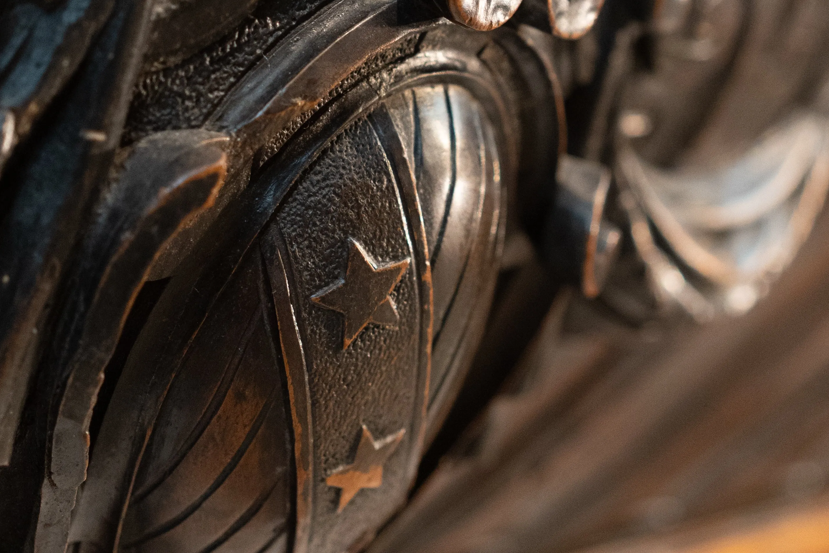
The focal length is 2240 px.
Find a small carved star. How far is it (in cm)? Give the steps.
Position in the image: (364, 292)
Edge pixels: (345, 346), (376, 262)
Apparent span = √((376 - 345)² + (346 - 262)²) = 90 px
Physical span ≈ 1.3 cm
Depth = focal length · physical span / apparent span = 2240 · 1.3 / 90 = 32.4 cm
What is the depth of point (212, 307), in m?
0.322
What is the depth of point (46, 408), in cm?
30.9
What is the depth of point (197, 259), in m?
0.319
